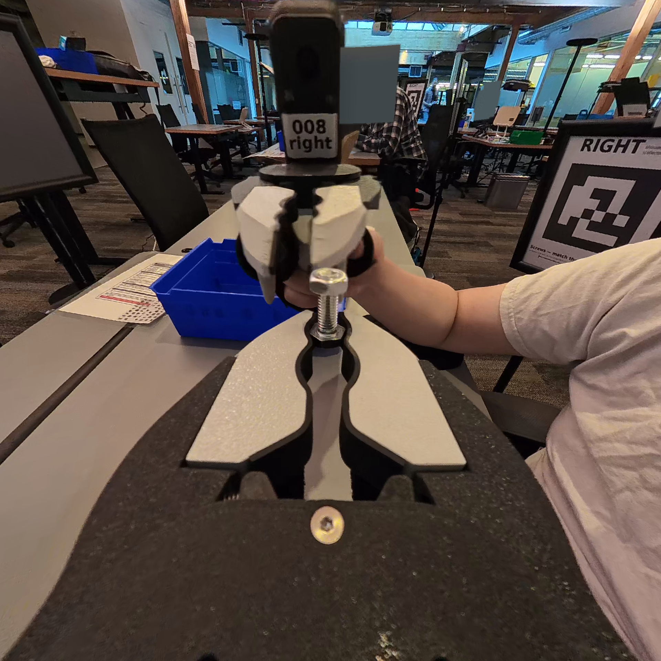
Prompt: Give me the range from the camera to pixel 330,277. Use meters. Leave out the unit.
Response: 0.10

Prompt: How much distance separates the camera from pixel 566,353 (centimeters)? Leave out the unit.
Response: 32

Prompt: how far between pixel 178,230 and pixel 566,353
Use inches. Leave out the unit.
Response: 51

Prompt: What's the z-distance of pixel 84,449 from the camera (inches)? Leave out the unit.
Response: 13

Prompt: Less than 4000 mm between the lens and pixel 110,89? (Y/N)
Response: Y

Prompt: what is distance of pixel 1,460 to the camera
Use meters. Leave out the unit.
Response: 0.31

